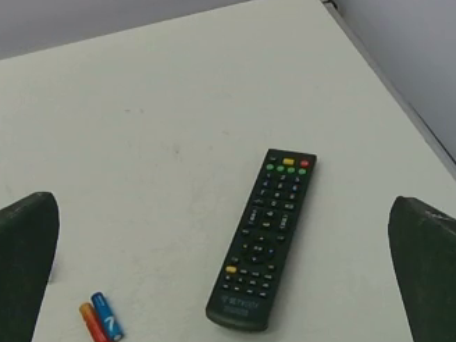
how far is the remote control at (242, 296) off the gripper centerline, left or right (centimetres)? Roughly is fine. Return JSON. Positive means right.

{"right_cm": 1}

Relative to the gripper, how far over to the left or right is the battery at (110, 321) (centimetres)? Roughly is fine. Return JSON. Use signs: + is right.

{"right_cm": -9}

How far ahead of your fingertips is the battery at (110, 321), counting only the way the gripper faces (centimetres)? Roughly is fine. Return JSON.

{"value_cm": 8}

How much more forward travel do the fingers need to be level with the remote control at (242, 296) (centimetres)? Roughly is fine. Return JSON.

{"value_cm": 9}

